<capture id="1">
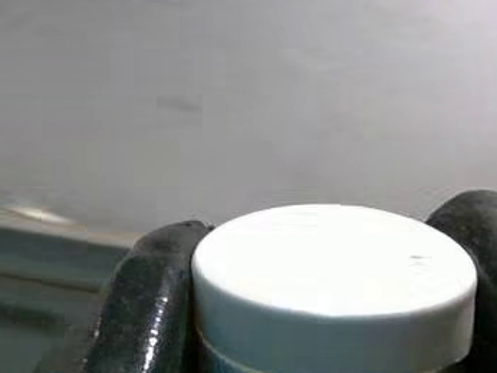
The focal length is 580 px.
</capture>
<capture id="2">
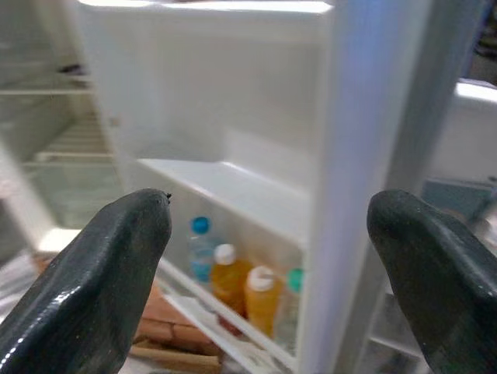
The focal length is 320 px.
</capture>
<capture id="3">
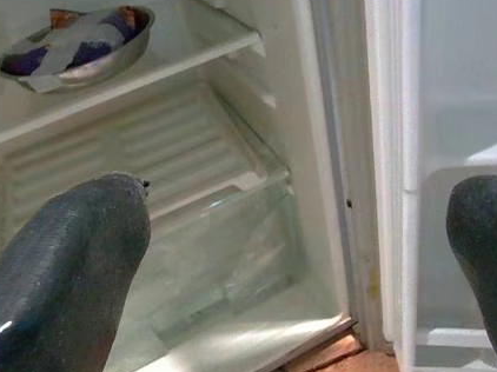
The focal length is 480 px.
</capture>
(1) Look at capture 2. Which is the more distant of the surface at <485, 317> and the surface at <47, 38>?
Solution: The surface at <47, 38>
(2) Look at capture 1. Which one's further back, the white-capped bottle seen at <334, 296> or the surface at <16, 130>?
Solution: The surface at <16, 130>
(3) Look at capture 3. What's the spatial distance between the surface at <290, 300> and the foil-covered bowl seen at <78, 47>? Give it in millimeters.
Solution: About 443 mm
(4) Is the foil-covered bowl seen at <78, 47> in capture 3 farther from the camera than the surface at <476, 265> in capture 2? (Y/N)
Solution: Y
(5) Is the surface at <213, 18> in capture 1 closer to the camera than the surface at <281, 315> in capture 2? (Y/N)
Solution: N
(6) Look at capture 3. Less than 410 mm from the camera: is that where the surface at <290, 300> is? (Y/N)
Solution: N
